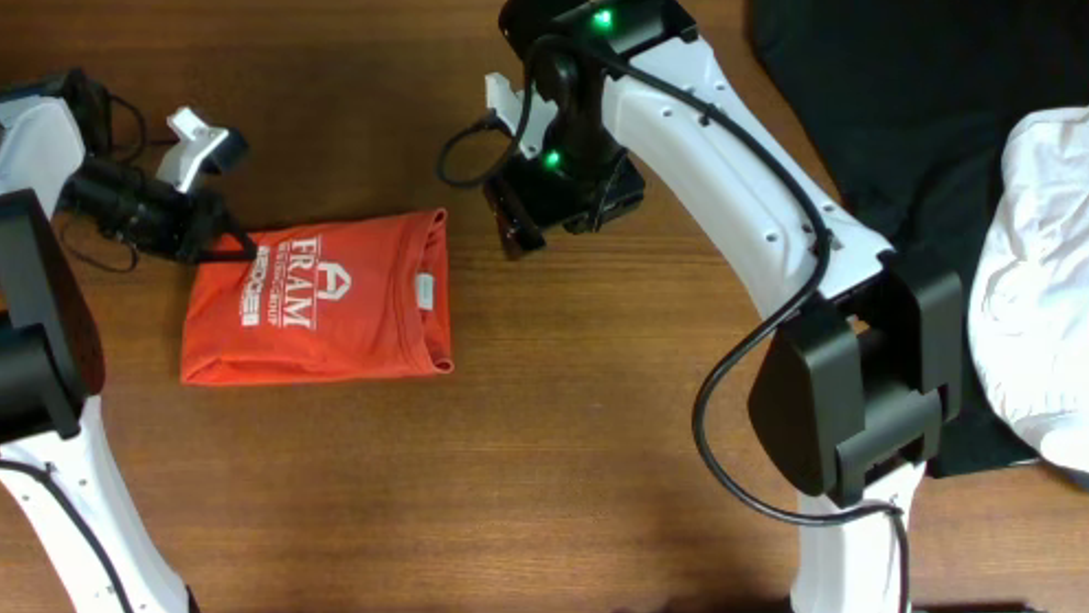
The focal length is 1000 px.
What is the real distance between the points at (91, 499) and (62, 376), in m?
0.10
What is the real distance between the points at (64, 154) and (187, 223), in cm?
15.8
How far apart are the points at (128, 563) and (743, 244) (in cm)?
42.9
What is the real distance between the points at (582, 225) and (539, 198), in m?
0.04
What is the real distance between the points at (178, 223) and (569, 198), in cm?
34.8
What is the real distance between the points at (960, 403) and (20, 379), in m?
0.51
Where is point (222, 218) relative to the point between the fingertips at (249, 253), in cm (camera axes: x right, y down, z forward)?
-1.4, -3.3, -4.4
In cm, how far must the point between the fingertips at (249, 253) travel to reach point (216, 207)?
9.4
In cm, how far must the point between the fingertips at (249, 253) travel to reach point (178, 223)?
10.3
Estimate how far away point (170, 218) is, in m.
0.86
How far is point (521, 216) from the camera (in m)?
0.75
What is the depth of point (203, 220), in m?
0.88
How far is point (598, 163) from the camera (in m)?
0.69
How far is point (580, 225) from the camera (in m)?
0.75
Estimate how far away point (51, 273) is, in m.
0.56
